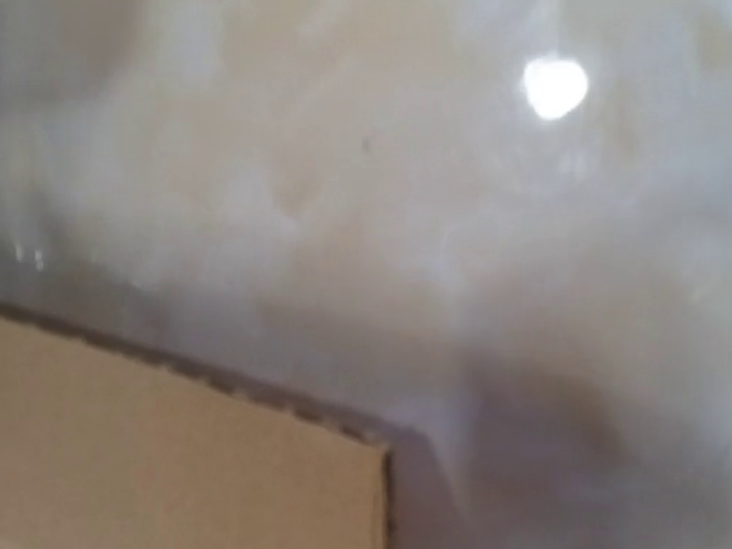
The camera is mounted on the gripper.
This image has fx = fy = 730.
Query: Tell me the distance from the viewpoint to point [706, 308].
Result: 4.1 in
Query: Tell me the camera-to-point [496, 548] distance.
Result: 4.5 in
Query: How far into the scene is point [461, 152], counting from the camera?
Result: 4.4 in
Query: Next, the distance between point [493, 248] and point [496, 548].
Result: 1.9 in
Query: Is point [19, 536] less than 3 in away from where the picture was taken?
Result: No
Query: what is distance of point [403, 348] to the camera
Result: 4.6 in
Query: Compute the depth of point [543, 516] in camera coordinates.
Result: 4.4 in
